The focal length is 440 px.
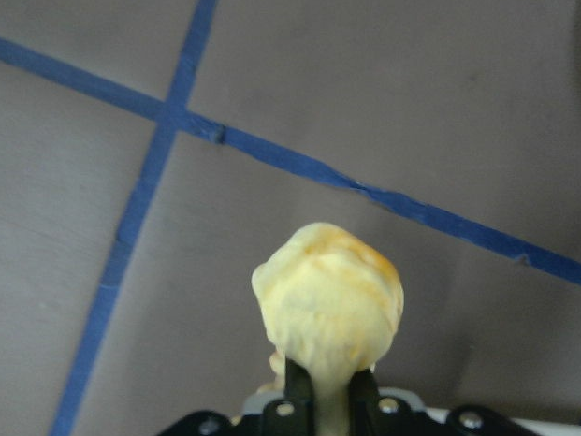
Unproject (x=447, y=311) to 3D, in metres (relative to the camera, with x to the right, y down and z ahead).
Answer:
(0.074, 0.044, 0.204)

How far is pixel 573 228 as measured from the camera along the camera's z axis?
0.20m

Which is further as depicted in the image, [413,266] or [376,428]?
[413,266]

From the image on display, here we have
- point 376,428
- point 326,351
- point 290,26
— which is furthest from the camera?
point 290,26

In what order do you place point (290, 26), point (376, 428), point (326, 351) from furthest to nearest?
1. point (290, 26)
2. point (326, 351)
3. point (376, 428)

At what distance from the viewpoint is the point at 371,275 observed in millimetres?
140

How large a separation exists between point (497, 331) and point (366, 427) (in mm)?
125

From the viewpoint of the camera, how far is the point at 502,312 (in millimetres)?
205

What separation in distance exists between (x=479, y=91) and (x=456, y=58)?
0.73 inches

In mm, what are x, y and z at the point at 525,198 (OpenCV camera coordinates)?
(109, -9, 202)

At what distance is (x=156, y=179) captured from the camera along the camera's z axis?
0.20 m

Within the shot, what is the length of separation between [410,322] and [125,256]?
136 mm

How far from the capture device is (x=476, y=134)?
0.656 ft

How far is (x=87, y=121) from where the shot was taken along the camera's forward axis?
19.8 cm

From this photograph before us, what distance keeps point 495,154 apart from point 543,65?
0.05 meters

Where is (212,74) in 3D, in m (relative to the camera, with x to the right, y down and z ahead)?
(-0.035, -0.065, 0.197)

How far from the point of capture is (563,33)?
7.79 inches

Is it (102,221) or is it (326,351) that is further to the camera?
(102,221)

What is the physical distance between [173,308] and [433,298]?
0.12 meters

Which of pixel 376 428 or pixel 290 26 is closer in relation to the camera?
pixel 376 428

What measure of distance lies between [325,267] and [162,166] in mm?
99

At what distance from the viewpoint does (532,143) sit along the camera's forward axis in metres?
0.20

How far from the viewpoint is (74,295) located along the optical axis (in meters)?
0.20
